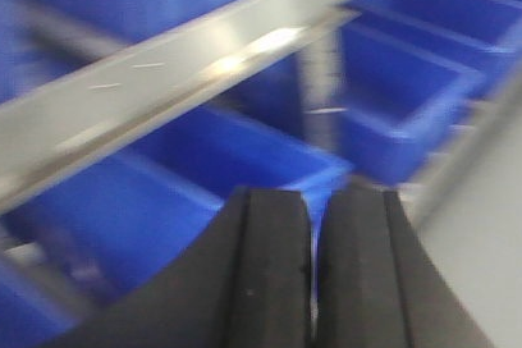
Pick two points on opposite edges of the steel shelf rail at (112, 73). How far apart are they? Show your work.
Actual span ≈ 11.4 cm
Edges: (95, 41), (144, 132)
Span in pixels = √((144 − 95)² + (132 − 41)²) = 103 px
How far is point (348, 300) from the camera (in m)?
0.09
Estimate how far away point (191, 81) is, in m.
0.74
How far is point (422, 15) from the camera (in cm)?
181.4
